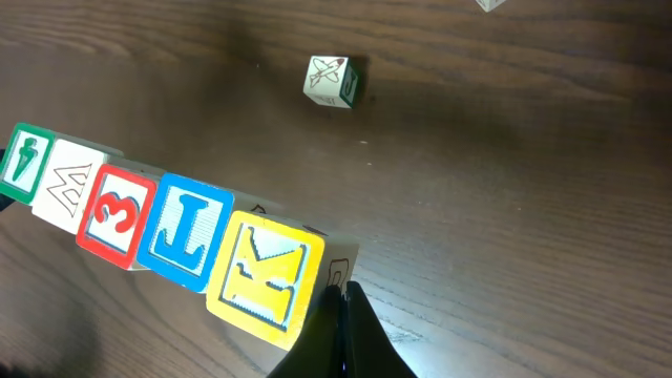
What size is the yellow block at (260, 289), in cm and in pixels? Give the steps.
Actual span ≈ 2.8 cm
Edge pixels: (246, 330), (282, 225)
Apparent span = √((282 - 246)² + (330 - 225)²) = 111 px
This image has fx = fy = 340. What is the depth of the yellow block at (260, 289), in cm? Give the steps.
Depth = focal length × actual span / apparent span = 340 × 2.8 / 111 = 8.6 cm
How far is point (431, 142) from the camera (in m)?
0.242
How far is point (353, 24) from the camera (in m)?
0.275
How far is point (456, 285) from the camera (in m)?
0.226
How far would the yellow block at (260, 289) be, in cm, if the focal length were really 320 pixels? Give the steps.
Depth = focal length × actual span / apparent span = 320 × 2.8 / 111 = 8.1 cm
